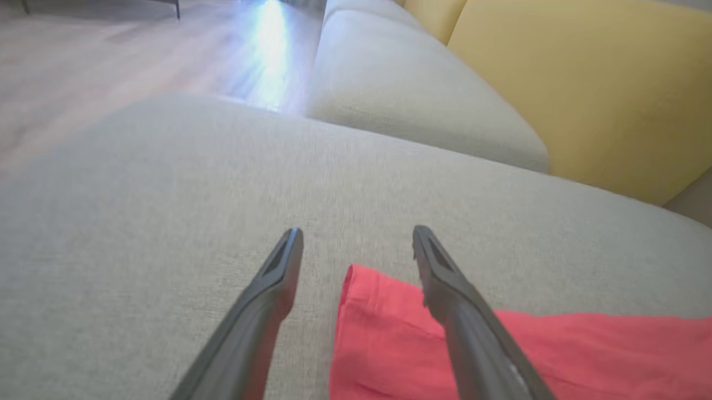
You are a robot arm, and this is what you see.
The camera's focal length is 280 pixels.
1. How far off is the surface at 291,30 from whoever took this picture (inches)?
89.0
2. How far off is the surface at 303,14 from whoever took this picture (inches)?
111.9
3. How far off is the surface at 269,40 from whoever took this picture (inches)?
74.5
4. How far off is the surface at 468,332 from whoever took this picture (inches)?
2.5
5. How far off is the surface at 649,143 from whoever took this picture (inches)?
21.5
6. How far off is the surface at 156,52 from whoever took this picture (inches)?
51.2
